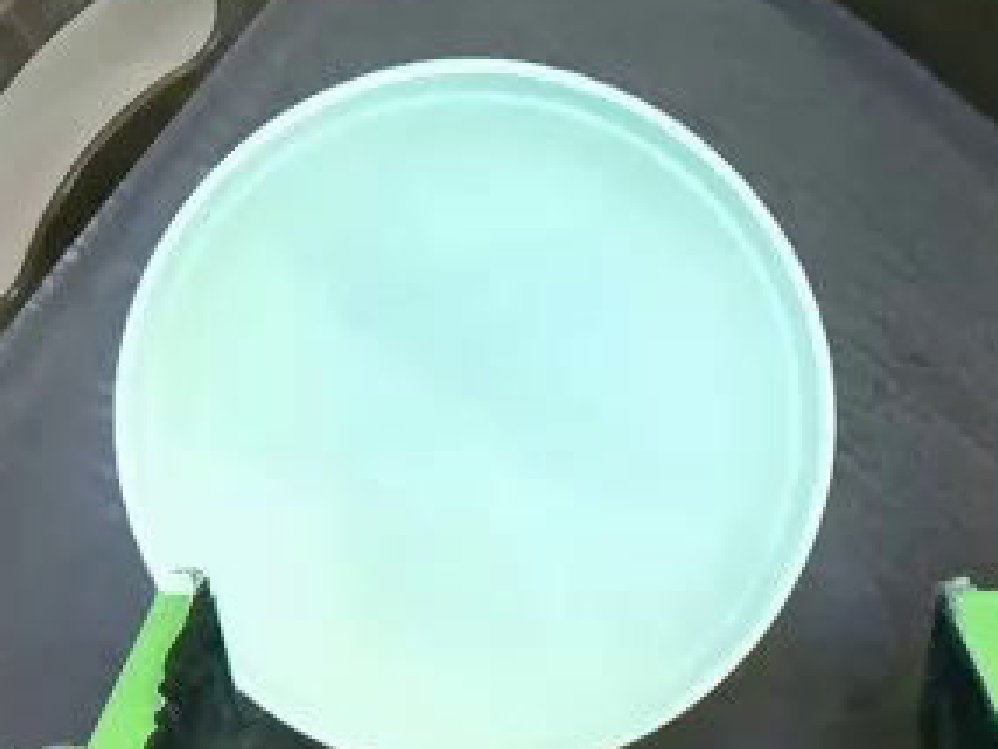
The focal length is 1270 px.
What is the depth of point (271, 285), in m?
0.195
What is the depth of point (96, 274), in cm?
23.9
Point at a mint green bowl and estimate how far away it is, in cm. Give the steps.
Position in the image: (481, 404)
Opposite edges: (255, 135), (701, 697)
Apparent span = √((701 − 255)² + (697 − 135)²) = 717 px
Real span ≈ 11.2 cm
Depth = focal length × real span / apparent span = 1270 × 11.2 / 717 = 19.8 cm
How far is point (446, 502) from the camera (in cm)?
20.1
